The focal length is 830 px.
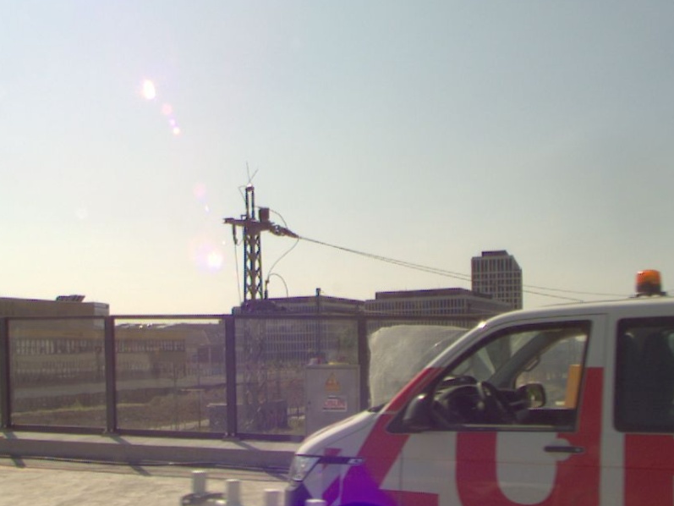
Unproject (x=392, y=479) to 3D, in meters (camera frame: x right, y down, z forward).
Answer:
(0.33, 1.29, 4.86)

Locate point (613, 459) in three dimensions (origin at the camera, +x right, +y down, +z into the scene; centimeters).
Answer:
(141, 102, 431)

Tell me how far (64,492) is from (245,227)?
15.4 metres

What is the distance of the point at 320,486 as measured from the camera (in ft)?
16.7

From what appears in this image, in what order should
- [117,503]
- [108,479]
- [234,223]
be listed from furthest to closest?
[234,223] > [108,479] > [117,503]

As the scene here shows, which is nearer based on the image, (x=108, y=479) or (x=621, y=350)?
(x=621, y=350)

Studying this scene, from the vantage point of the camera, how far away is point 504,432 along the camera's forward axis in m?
4.60

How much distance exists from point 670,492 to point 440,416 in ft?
4.11

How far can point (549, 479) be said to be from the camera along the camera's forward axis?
4438mm

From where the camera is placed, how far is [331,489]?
16.5 ft

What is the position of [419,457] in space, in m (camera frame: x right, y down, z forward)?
(0.47, 1.15, 4.81)

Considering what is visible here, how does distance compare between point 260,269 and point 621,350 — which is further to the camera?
point 260,269

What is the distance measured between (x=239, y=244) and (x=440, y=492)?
19.0 meters

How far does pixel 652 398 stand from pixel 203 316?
8954 millimetres

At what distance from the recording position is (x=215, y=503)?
8.88 meters

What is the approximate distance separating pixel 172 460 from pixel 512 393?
22.7 feet

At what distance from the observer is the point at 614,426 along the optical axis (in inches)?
172

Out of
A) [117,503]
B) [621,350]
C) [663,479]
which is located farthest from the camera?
[117,503]

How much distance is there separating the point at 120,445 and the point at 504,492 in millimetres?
8470

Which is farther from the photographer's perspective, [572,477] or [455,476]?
[455,476]

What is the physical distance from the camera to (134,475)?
10611mm

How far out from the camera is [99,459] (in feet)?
38.5

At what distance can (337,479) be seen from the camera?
5020 mm
